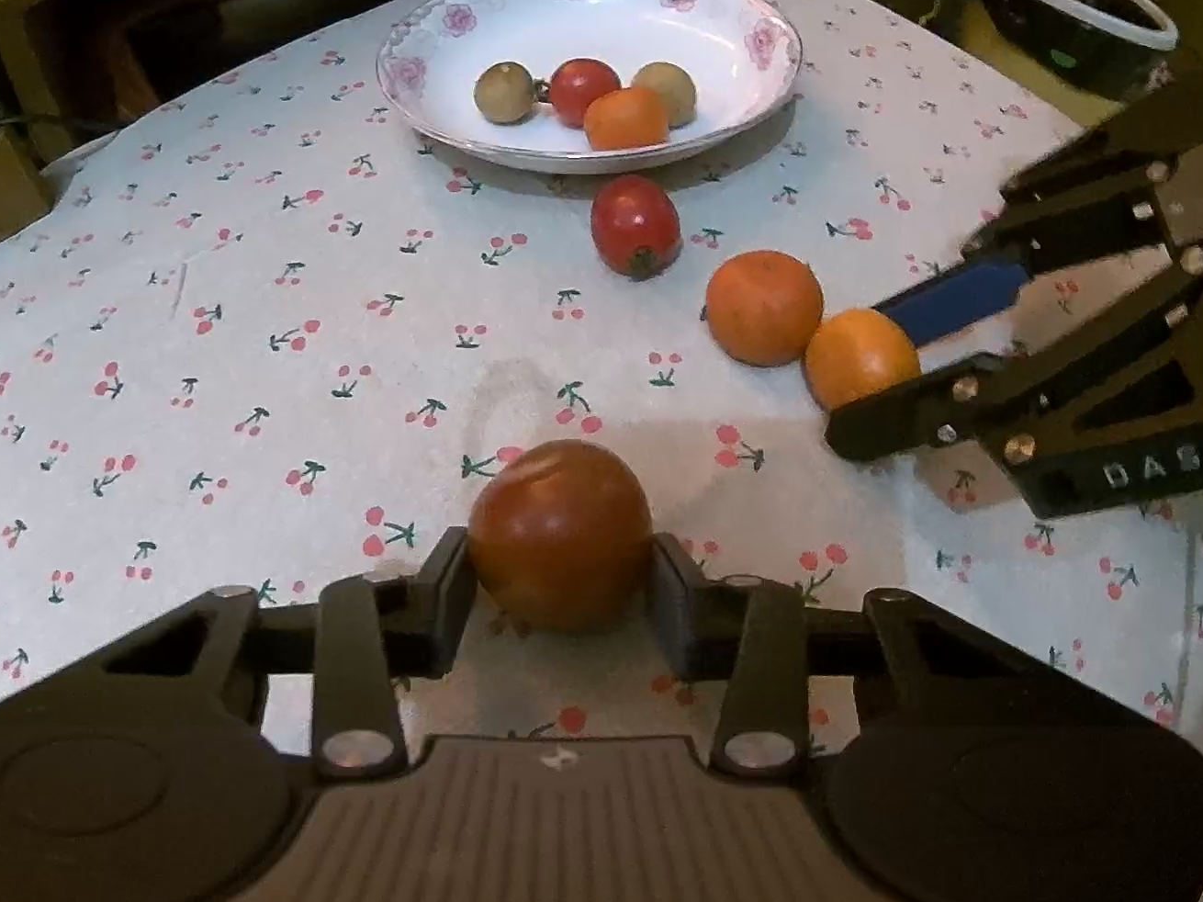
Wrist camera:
- Does moving the bare flowered plate at pixel 621,12 to where the tomato at pixel 635,223 is mean moving it farther from the camera or closer to the camera?
= closer
- Is the tomato at pixel 635,223 too wide to fit between gripper fingers that open to 0.01 m?
= yes
- Along the camera's axes, how far is it from the cherry-print cloth at pixel 278,327 to the bare flowered plate at pixel 621,12 in each of left/right, up/down and forward/back? Give it in meters. Roughly is fine. Count right and up and forward as positive.
= +0.13, +0.17, +0.09
- The bare flowered plate at pixel 621,12 doesn't move. Which direction in the frame, up or down, does the tomato at pixel 635,223 have to travel to reach it?
= up
